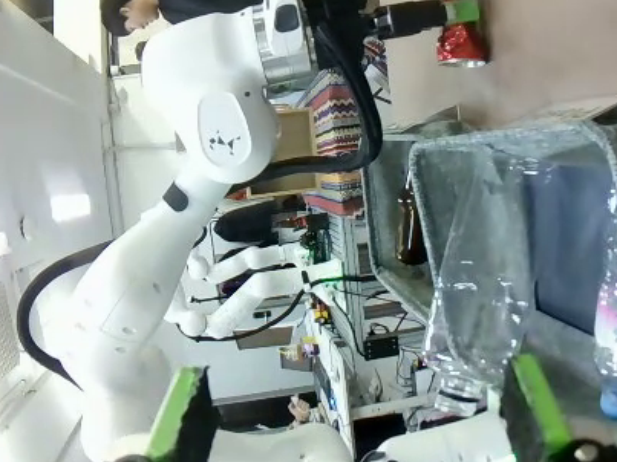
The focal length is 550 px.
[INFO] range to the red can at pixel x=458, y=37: 1.8 feet.
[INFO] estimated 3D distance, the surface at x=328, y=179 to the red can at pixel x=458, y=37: 5.7 feet.
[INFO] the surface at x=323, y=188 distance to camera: 7.7 feet.
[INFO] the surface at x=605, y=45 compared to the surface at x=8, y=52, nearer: The surface at x=605, y=45.
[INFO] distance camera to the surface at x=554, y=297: 1.5 feet.
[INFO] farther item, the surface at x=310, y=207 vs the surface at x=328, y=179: The surface at x=310, y=207.
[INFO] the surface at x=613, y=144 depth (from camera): 0.7 feet.
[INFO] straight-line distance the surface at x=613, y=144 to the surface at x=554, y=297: 0.9 feet.
